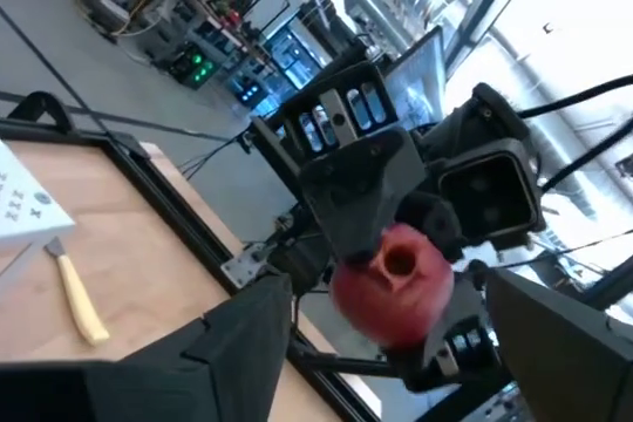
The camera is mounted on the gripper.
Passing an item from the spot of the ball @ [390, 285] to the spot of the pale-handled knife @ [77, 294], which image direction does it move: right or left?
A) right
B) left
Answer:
B
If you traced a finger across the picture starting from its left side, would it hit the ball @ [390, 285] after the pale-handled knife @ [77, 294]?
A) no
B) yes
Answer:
B
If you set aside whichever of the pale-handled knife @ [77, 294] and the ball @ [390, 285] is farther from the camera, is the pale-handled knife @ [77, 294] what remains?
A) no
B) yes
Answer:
A
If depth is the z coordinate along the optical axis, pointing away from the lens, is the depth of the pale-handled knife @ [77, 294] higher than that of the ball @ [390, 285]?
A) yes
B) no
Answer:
A
